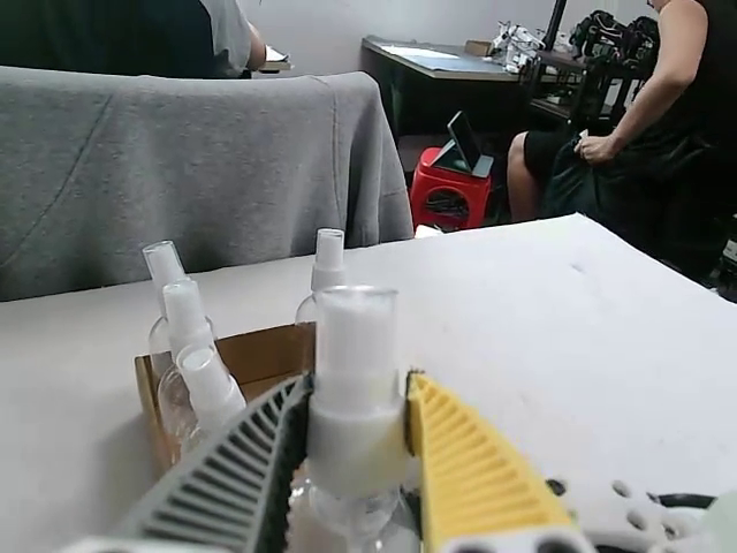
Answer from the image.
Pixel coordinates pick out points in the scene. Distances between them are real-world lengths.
How far do you reckon the spot at pixel x=265, y=21 is from the spot at pixel x=694, y=388?
2220 millimeters.
Quick one: depth of the spot at pixel x=86, y=158?
473 millimeters.
What's the range from the camera to the spot at pixel x=495, y=134?
2628 millimeters.
Let me know the depth of the spot at pixel x=694, y=388.
478 millimeters.
What is the depth value of the spot at pixel x=203, y=148?
519 millimeters.
Who's closer to the camera, the spot at pixel x=390, y=256 or the spot at pixel x=265, y=21?
The spot at pixel x=390, y=256.
